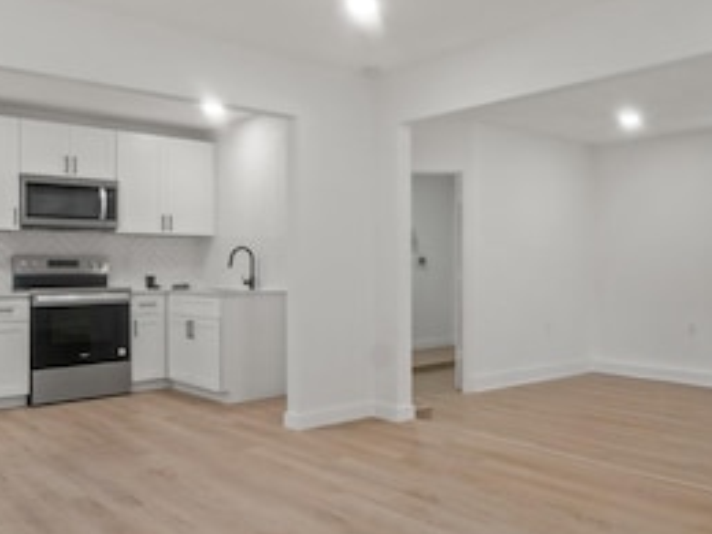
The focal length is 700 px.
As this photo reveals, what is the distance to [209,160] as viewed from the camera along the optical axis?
732cm

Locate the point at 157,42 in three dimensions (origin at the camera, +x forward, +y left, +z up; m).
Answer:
(4.39, 1.17, 1.35)

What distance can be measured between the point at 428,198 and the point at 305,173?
4.52 m

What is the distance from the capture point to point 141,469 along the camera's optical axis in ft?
13.6

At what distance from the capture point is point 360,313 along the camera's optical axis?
5453 mm

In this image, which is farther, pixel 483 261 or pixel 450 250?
pixel 450 250

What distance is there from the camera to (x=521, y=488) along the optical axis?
3.59m

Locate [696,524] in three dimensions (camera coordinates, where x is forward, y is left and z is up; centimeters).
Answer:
(301, -154, -115)

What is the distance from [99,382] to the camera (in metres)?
6.43

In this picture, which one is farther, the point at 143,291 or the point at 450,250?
the point at 450,250

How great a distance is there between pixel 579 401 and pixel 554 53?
3138 mm

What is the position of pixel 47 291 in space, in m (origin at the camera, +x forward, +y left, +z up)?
(6.39, 2.63, -0.22)

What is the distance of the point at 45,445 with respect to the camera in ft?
15.7

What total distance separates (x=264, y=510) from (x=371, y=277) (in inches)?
96.5

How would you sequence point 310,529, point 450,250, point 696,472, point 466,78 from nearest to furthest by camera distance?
point 310,529
point 696,472
point 466,78
point 450,250

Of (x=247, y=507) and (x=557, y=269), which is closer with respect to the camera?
(x=247, y=507)

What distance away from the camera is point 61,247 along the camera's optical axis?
6848mm

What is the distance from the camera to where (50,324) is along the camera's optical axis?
619 centimetres

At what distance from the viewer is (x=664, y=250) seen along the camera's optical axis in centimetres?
695

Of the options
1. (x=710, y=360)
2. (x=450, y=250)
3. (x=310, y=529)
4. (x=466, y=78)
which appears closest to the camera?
(x=310, y=529)

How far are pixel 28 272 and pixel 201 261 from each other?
1.68 m

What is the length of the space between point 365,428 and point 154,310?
2.73 meters

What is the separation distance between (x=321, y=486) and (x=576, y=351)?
4.56 m
